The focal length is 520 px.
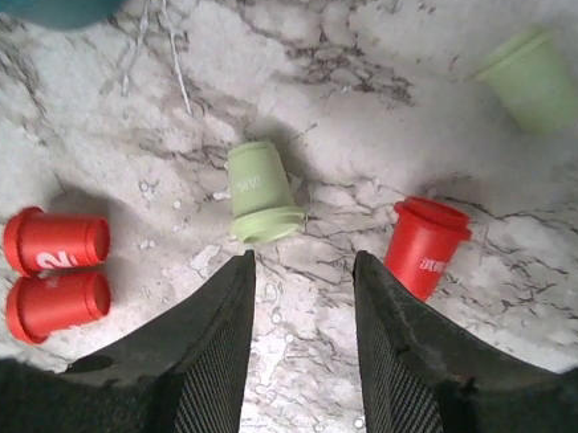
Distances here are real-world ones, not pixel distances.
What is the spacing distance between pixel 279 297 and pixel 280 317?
10mm

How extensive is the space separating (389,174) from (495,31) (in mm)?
86

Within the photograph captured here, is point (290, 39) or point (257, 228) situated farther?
point (290, 39)

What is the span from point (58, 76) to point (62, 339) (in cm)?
14.5

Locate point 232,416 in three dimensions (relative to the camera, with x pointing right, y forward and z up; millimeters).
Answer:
(-12, 111, -42)

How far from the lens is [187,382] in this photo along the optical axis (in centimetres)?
6.9

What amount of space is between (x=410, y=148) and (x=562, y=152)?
0.071 meters

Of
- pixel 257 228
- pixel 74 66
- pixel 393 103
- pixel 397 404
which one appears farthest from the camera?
pixel 74 66

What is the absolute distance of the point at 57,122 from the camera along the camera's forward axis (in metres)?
0.290

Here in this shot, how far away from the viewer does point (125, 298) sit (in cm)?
28.3

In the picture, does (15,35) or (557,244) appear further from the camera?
(15,35)

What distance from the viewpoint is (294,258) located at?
264 millimetres

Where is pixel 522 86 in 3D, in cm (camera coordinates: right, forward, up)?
(10.0, 21.7, 5.6)

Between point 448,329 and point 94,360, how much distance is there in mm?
58

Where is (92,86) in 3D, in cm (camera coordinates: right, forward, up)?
(-10.7, 28.6, 7.1)

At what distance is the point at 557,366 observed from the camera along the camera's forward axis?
24.0cm

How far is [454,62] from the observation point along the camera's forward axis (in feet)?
0.813

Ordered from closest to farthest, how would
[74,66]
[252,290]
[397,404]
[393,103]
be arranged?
[397,404], [252,290], [393,103], [74,66]

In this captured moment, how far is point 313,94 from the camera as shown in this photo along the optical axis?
0.859 ft

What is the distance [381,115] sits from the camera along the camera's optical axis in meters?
0.255

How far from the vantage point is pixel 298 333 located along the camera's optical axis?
0.868 ft

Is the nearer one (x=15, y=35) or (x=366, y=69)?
(x=366, y=69)

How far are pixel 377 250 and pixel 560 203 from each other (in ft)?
0.292
